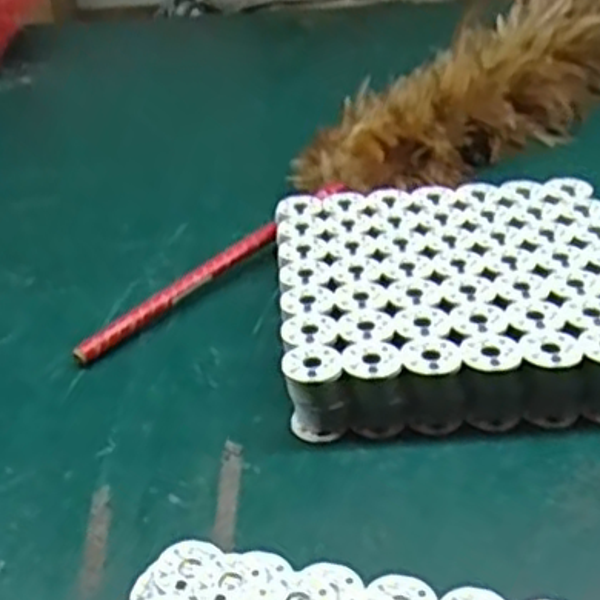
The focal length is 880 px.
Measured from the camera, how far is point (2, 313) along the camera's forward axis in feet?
1.957

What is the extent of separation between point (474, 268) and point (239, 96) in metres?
0.467

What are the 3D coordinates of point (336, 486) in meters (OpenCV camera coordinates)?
(0.018, 0.093, 0.432)

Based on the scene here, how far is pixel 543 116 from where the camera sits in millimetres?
789

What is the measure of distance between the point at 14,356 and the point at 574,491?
0.342 m

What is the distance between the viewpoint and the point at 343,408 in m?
0.457

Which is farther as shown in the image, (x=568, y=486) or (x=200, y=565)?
(x=568, y=486)

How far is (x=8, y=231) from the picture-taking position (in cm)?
69.0

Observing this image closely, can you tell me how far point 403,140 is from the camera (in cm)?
68.0

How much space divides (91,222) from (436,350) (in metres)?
0.334

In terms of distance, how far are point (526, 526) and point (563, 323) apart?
0.121 m

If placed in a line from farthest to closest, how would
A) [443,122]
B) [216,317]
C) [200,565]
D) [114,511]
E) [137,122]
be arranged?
[137,122], [443,122], [216,317], [114,511], [200,565]

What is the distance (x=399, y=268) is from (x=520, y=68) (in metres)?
0.335

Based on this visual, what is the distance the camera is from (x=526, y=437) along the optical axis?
0.458 m

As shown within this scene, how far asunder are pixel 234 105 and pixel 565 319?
513 mm

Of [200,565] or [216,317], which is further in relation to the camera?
[216,317]

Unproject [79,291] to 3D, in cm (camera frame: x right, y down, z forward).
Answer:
(-15.3, -0.6, 60.5)

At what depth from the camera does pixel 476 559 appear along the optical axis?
38.7 centimetres

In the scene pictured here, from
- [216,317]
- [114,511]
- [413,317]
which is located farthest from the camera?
[216,317]

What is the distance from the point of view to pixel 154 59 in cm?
102.2

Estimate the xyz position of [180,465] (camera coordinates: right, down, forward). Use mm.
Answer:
(-62, 86, 450)

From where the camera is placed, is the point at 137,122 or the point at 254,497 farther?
the point at 137,122

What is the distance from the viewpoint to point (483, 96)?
747 millimetres
